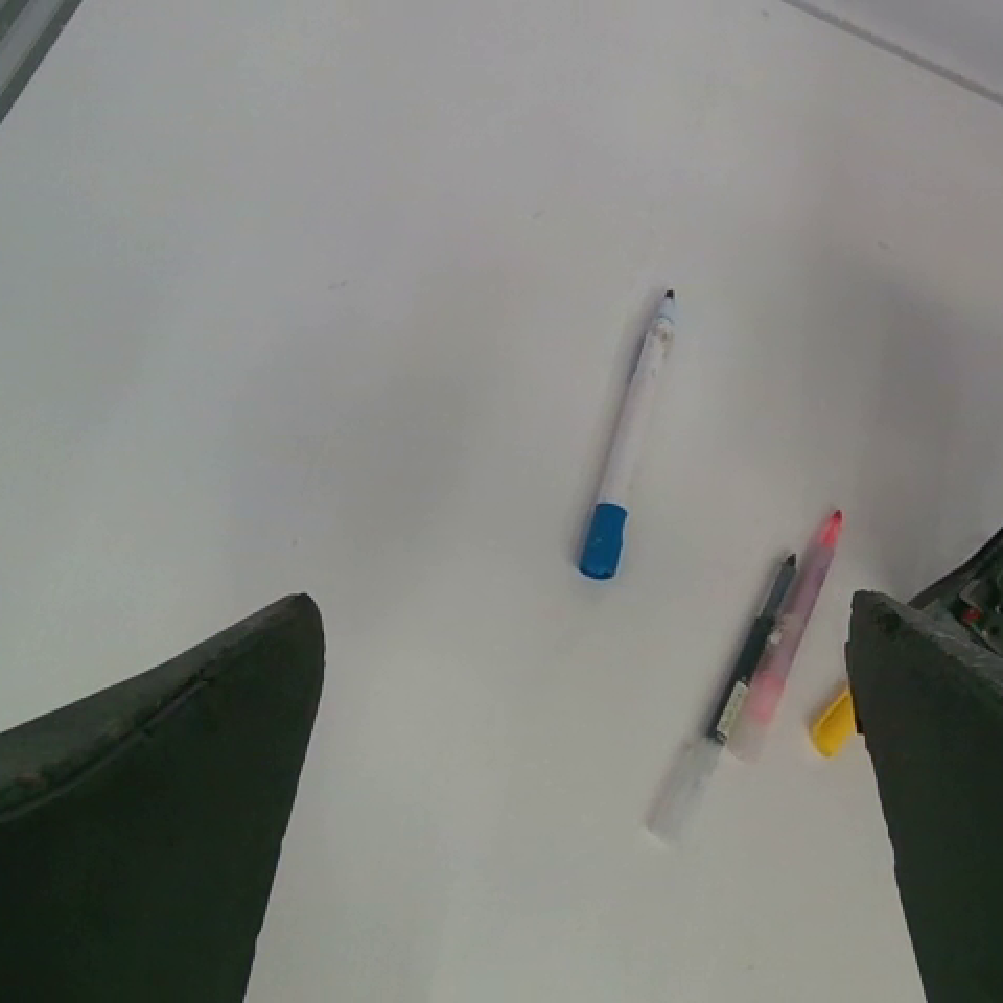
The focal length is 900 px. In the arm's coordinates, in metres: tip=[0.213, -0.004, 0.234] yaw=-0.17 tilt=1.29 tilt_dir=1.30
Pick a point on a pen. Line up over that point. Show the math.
Pen: pixel (602, 544)
Going straight down, the gripper lands at: (405, 763)
Error right in the picture: about 0.079 m
Error up in the picture: about 0.096 m
Picture right, in the arm's axes = (cos(yaw), sin(yaw)) = (cos(-0.17), sin(-0.17)) = (0.986, -0.169)
Picture up, in the arm's axes = (-sin(yaw), cos(yaw)) = (0.169, 0.986)
Move = error right * picture right + error up * picture up = 0.079 * (0.986, -0.169) + 0.096 * (0.169, 0.986) = (0.094, 0.081) m
New position = tip + move = (0.213, -0.004) + (0.094, 0.081) = (0.307, 0.077) m
Distance to move = sqrt(0.094^2 + 0.081^2) = 0.124 m
Lined up before moving (within 0.02 m)? 0.124 >= 0.02, so no
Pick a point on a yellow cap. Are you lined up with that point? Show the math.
Yellow cap: pixel (836, 732)
Going straight down, the gripper lands at: (405, 763)
Error right in the picture: about 0.196 m
Error up in the picture: about 0.019 m
Picture right, in the arm's axes = (cos(yaw), sin(yaw)) = (cos(-0.17), sin(-0.17)) = (0.986, -0.169)
Picture up, in the arm's axes = (-sin(yaw), cos(yaw)) = (0.169, 0.986)
Move = error right * picture right + error up * picture up = 0.196 * (0.986, -0.169) + 0.019 * (0.169, 0.986) = (0.196, -0.014) m
New position = tip + move = (0.213, -0.004) + (0.196, -0.014) = (0.409, -0.018) m
Distance to move = sqrt(0.196^2 + (-0.014)^2) = 0.196 m
Lined up (within 0.02 m)? 0.196 >= 0.02, so no
